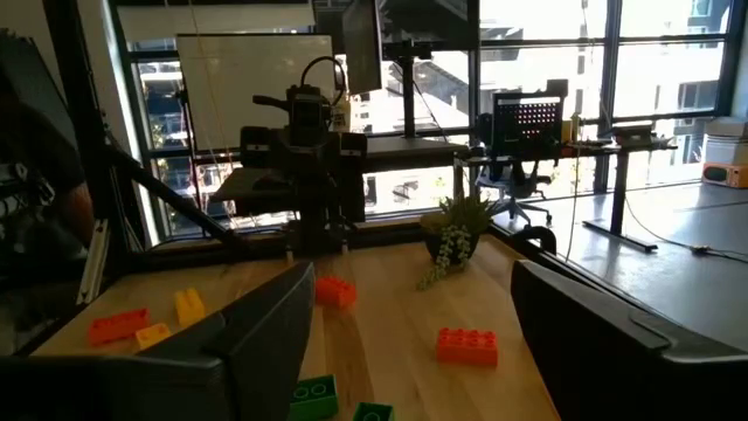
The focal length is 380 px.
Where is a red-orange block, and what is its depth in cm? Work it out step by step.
Position in the image: (465, 346)
Opposite edges: (436, 344), (497, 349)
Apparent size = √((497 - 436)² + (349 - 344)²) = 61 px
Physical size ≈ 6.3 cm
Depth = focal length · physical size / apparent size = 380 · 6.3 / 61 = 39.2 cm
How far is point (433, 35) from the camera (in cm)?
339.4
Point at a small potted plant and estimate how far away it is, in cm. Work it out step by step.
Position in the image: (456, 226)
Opposite edges: (421, 225), (471, 254)
Apparent size = √((471 - 421)² + (254 - 225)²) = 58 px
Physical size ≈ 10.0 cm
Depth = focal length · physical size / apparent size = 380 · 10.0 / 58 = 65.5 cm
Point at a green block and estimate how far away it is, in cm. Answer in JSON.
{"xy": [316, 393], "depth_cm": 34.3}
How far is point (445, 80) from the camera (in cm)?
349.3
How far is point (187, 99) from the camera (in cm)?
286.2
